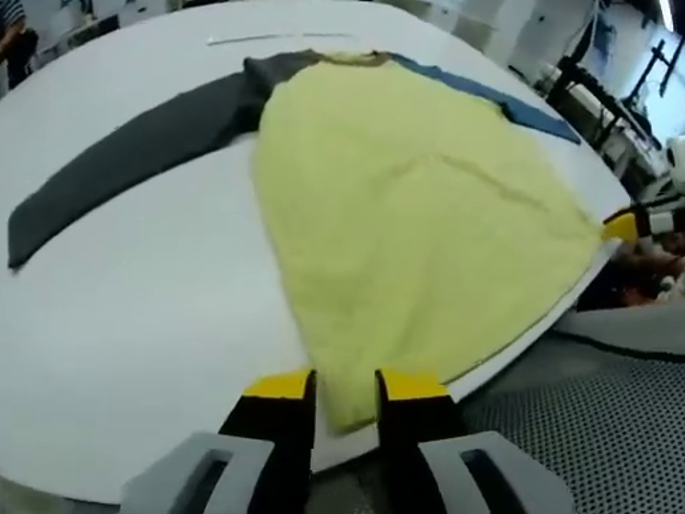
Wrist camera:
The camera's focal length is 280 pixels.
how far away is point (277, 45) from the camera in this shot
A. 9.0 centimetres
B. 14.3 centimetres
C. 22.9 centimetres
D. 36.6 centimetres
D.
how far away is point (261, 19) from the camera in this shot
A. 98.2 centimetres
B. 46.9 centimetres
B.
how far away is point (459, 260) from the camera in this shot
A. 18.5 centimetres
B. 13.1 centimetres
A.
